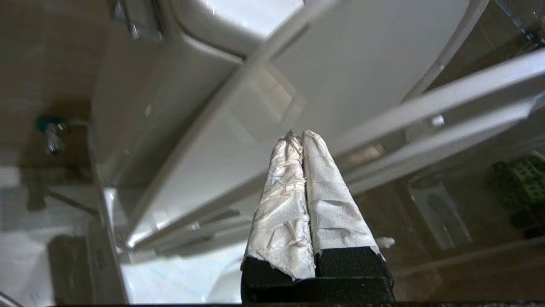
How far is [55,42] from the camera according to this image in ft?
1.444

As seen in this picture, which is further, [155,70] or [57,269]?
[57,269]

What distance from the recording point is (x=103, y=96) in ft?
1.309

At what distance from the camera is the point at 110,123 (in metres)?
0.368

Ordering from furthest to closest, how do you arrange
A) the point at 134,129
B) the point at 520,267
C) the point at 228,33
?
1. the point at 520,267
2. the point at 134,129
3. the point at 228,33

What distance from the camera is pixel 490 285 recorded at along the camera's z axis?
1.327 m

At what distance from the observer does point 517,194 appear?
128.5 cm

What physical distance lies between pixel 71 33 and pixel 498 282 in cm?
183.3

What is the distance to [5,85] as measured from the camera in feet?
1.568

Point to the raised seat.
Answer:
(362, 63)

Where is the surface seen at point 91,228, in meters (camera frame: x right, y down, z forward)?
(-0.468, 0.181, 0.703)

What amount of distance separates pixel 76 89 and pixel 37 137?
18.6cm

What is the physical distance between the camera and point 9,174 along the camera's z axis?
661mm

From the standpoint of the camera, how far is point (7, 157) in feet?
2.073

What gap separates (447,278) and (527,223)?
45.9cm

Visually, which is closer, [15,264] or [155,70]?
[155,70]

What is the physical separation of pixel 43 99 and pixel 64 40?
0.506ft

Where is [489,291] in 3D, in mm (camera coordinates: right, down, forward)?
(1029, 640, 1314)
